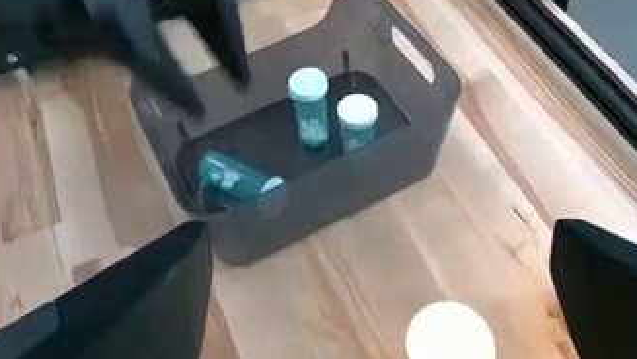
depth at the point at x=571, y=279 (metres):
0.098
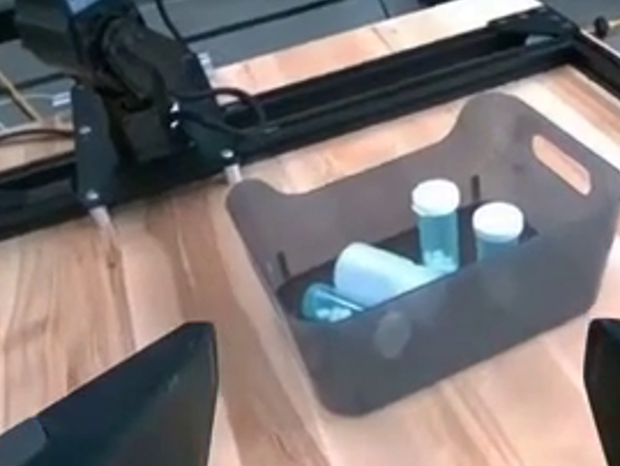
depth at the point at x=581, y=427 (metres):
0.365
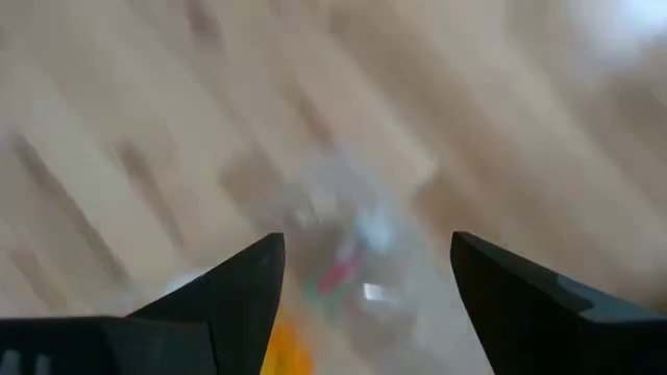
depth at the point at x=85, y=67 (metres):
0.247
